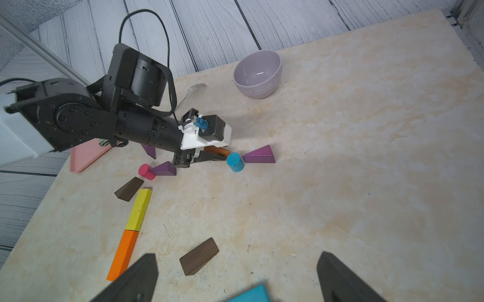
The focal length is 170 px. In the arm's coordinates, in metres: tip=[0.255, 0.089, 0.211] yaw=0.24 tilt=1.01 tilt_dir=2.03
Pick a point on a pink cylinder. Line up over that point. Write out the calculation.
Pink cylinder: pixel (143, 171)
Spot straight below the gripper: (282, 261)
Offset right in the image ~ -0.303 m
Offset up in the image ~ 0.171 m
Image right, in the arm's axes = (cos(yaw), sin(yaw)) = (cos(0.24), sin(0.24)) = (0.971, 0.238)
Image up, in the arm's axes = (-sin(yaw), cos(yaw)) = (-0.238, 0.971)
Move = offset right * image right + offset up * image up = -0.303 * (0.971, 0.238) + 0.171 * (-0.238, 0.971) = (-0.335, 0.094) m
Goal = tip + move = (0.255, 0.089) + (-0.335, 0.094) = (-0.080, 0.183) m
Length of the move = sqrt((-0.335)**2 + 0.094**2) = 0.348 m
Already lined up (within 0.02 m)? 0.348 >= 0.02, so no
